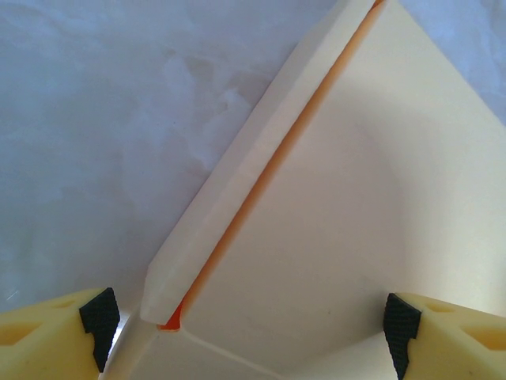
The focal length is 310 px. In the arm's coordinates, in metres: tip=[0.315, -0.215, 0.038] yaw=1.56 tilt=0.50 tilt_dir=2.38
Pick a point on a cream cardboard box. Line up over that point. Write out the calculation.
Cream cardboard box: at (357, 189)
Going straight down, the gripper lands at: (250, 306)
Error right in the image ≈ 0.027 m
Error up in the image ≈ 0.036 m
Image right, in the arm's axes = (cos(yaw), sin(yaw)) = (cos(1.56), sin(1.56)) = (0.011, 1.000)
Image up, in the arm's axes = (-sin(yaw), cos(yaw)) = (-1.000, 0.011)
Move = error right × image right + error up × image up = 0.027 × (0.011, 1.000) + 0.036 × (-1.000, 0.011) = (-0.036, 0.027) m
Goal = tip + move = (0.315, -0.215) + (-0.036, 0.027) = (0.279, -0.188) m
Length of the move = √((-0.036)² + 0.027²) = 0.045 m
Lined up already (within 0.02 m)? 0.045 ≥ 0.02, so no
